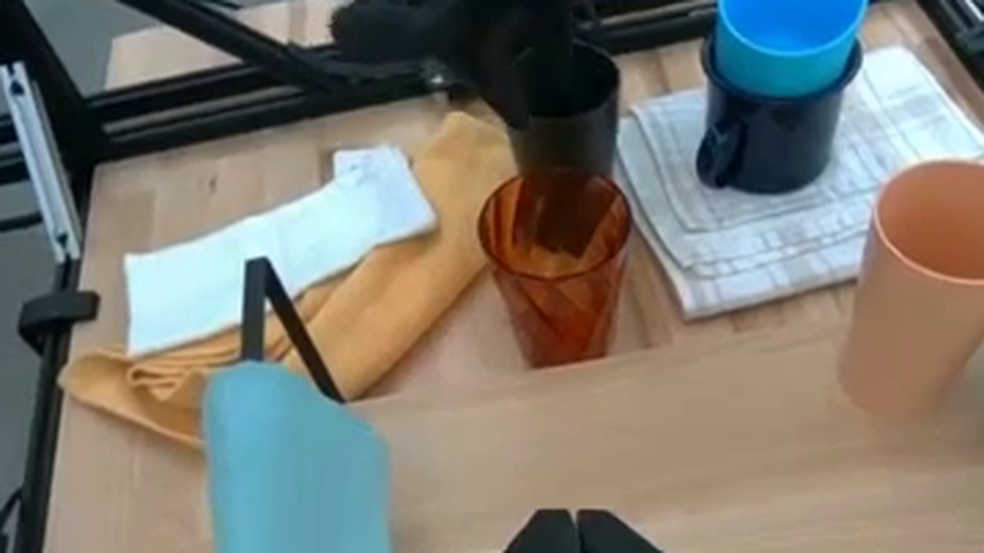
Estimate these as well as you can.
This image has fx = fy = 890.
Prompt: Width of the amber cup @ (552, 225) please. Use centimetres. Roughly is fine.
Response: 8 centimetres.

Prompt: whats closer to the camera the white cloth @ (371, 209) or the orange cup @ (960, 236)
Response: The orange cup.

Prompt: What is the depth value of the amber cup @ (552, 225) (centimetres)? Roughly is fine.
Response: 55 centimetres.

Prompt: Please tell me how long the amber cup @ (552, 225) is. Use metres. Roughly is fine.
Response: 0.12 metres.

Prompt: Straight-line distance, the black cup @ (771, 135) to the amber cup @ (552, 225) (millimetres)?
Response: 169 millimetres.

